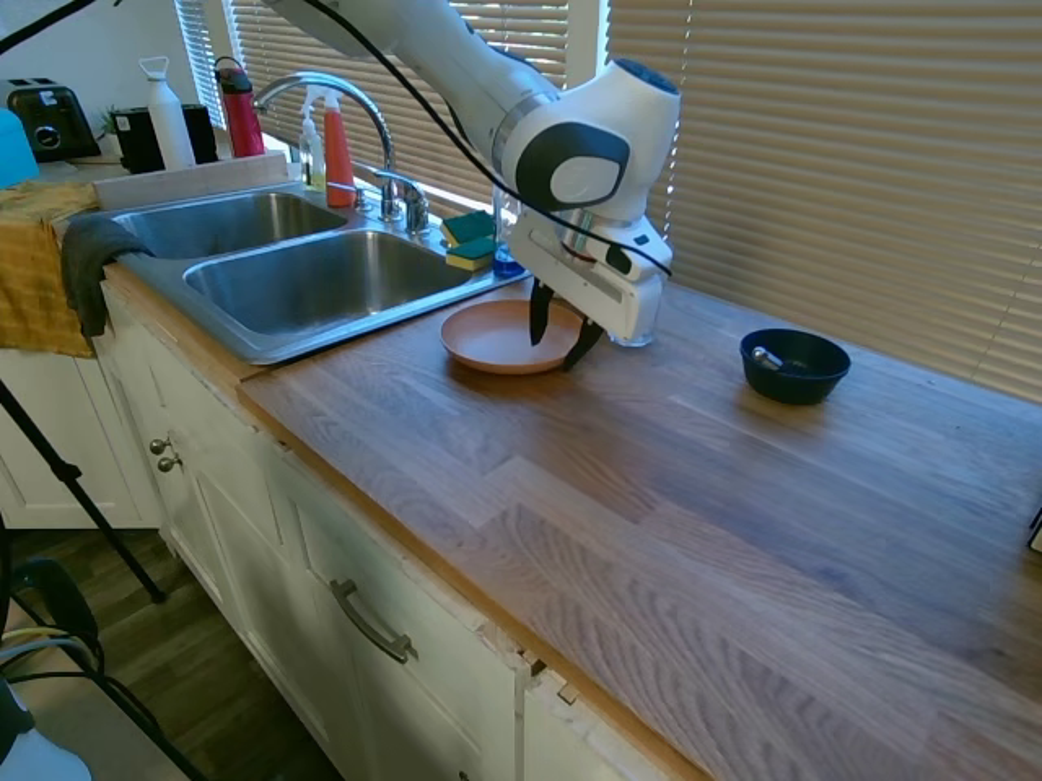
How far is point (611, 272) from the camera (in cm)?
65.4
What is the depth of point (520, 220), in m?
0.734
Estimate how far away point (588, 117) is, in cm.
54.0
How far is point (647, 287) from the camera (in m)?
0.651
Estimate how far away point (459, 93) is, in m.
0.587
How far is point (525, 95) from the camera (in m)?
0.555
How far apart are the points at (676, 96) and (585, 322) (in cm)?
25.3
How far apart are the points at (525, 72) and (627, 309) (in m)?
0.247
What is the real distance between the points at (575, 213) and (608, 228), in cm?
3.6
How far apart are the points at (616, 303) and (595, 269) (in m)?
0.043
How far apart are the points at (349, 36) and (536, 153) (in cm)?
18.0
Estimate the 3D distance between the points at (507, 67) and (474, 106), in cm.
4.5
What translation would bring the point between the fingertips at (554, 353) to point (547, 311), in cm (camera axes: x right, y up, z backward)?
-0.9, 5.1, 1.8
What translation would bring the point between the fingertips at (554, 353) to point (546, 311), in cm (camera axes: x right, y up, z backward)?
-1.1, 5.0, 2.1
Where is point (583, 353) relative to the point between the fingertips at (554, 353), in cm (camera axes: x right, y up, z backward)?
3.2, -0.3, 4.6
